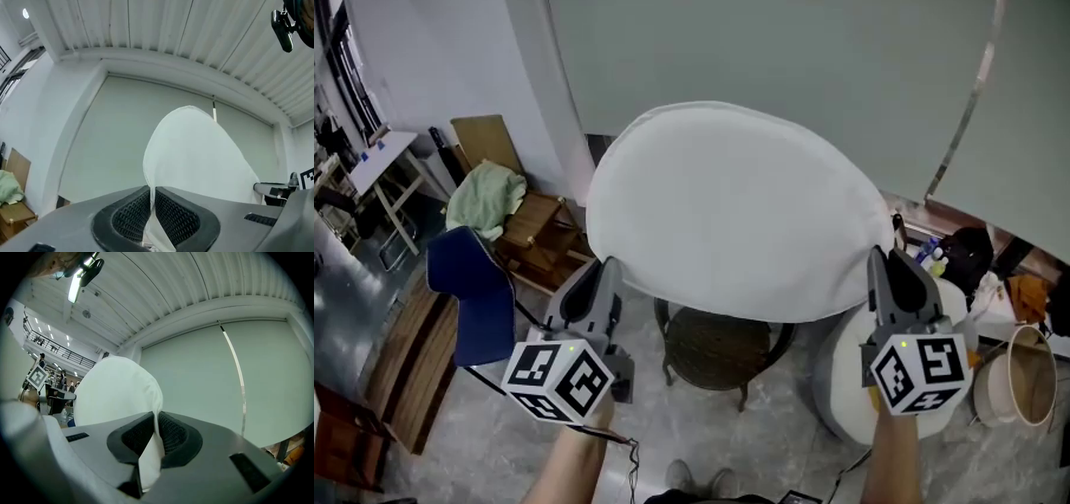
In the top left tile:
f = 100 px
Q: Would you say point [158, 58] sits under 300 centimetres away from the camera?
A: Yes.
Q: quick q: point [114, 106] farther from cam than point [97, 193]?
A: Yes.
Q: Seen from the camera, which is farther off, point [157, 113] or point [87, 198]?
A: Point [157, 113].
